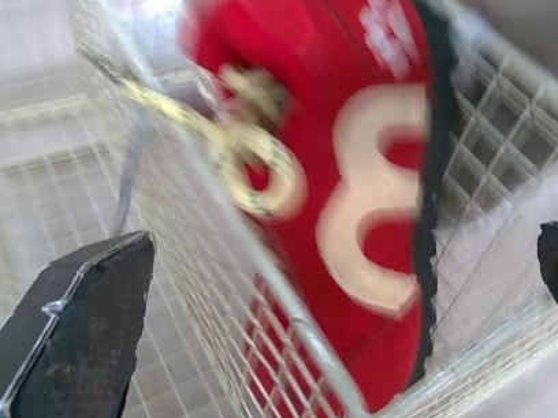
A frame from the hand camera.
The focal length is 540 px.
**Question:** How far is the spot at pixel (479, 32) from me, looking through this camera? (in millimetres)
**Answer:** 140 mm

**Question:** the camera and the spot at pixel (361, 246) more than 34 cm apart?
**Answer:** no

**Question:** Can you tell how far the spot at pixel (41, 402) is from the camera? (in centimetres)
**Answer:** 6.4 cm

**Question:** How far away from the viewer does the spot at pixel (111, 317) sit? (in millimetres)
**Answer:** 84 mm

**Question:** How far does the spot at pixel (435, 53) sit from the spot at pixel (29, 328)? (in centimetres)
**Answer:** 11.9 cm

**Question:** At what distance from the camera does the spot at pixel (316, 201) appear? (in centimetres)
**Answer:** 14.0 cm

